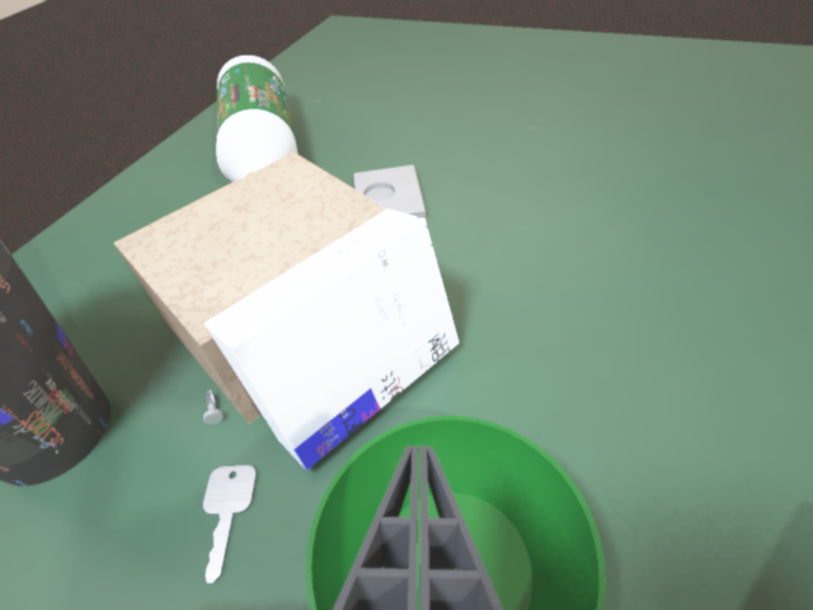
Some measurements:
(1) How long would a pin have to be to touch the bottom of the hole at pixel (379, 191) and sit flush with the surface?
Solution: 5 mm
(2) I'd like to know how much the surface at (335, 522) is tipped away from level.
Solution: 60°
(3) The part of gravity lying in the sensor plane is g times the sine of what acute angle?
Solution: 43°
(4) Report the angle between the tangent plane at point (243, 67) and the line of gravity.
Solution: 89°
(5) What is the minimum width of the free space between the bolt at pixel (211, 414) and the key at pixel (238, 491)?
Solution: 28 mm
